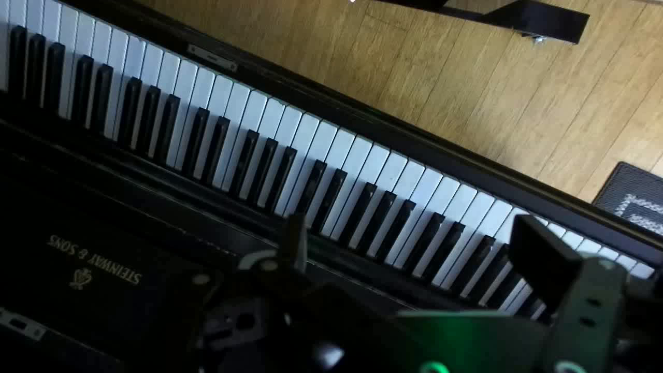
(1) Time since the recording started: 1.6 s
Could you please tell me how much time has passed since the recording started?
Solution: 1.6 seconds.
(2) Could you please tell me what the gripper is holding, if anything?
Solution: The gripper doesn't appear to be holding anything.
(3) Find out if the spot at pixel 489,199 is farther than 30 inches from the camera
Solution: no
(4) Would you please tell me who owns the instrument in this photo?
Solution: Sorry, the photo can't tell me that.
(5) Say which is more distant from the camera: the spot at pixel 640,50 or the spot at pixel 474,270.
Solution: The spot at pixel 640,50 sits farther back.
(6) what depth is the spot at pixel 324,130 at
A rough figure will do.
Solution: 19 inches from the camera.
(7) Would you say the keys at pixel 336,156 lies more than 9 inches from where the camera is?
Solution: yes
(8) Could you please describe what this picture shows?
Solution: The picture looks down on a black piano with a row of black and white keys, with a light wooden floor beyond it and dark gripper parts at the bottom edge.
